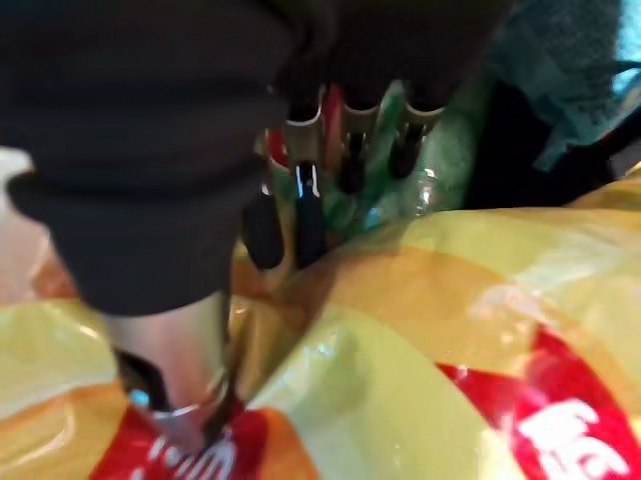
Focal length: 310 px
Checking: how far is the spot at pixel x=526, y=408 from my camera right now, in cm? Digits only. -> 7.0
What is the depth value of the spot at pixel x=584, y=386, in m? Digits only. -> 0.072
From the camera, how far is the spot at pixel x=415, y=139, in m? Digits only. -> 0.136
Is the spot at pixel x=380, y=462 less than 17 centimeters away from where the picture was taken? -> Yes
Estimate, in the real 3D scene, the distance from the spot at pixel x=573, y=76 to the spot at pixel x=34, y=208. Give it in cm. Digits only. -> 27.5
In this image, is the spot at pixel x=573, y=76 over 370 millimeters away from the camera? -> No
